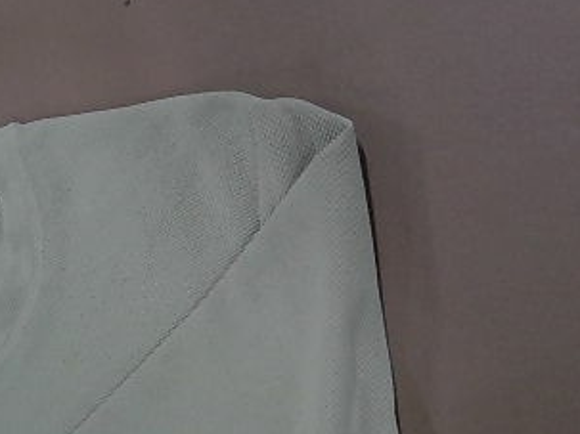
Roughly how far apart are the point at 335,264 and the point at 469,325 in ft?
0.205

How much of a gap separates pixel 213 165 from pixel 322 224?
7.1 centimetres

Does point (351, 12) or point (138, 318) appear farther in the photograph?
point (138, 318)

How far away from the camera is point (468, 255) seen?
370 mm

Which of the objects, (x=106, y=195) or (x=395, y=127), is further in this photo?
(x=106, y=195)

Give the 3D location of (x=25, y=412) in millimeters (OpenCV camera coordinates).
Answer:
(-139, 102, 459)

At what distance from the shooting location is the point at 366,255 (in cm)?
38.2

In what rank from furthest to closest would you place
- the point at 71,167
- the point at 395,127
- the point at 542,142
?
the point at 71,167
the point at 395,127
the point at 542,142

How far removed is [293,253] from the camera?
0.393 meters

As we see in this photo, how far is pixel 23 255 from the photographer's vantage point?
1.545 feet

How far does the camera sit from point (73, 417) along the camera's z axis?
44.5cm

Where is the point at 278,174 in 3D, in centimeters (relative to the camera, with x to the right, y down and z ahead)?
(-0.5, -1.9, 40.8)

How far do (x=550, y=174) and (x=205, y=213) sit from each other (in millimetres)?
160

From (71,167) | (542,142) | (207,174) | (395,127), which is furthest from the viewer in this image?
(71,167)

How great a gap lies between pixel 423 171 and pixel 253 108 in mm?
87

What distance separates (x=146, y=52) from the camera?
451 mm

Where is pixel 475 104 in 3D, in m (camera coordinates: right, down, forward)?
(0.078, -0.047, 0.377)

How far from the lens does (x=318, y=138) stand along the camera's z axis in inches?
15.66

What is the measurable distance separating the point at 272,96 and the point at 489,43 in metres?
0.102

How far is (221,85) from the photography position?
431 mm

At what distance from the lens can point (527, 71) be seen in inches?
14.54

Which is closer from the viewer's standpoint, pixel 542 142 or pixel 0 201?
pixel 542 142

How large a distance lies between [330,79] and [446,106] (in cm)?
5.7
